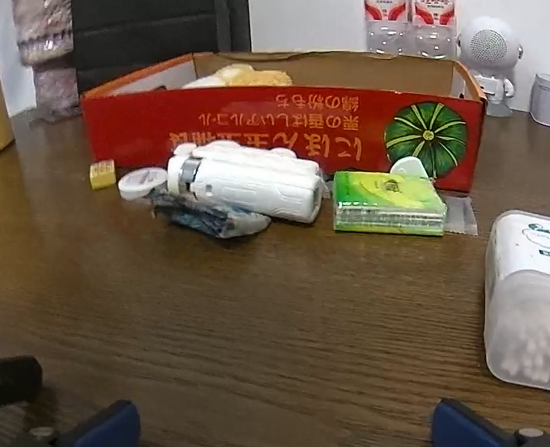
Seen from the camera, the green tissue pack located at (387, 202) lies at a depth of 255 millimetres.
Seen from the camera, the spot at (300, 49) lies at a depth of 645 millimetres.
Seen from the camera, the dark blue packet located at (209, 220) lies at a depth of 263 millimetres.
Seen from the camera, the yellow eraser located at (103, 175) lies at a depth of 352 millimetres.
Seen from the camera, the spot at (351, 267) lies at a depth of 235 millimetres.
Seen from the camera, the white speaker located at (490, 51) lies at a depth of 494 millimetres.
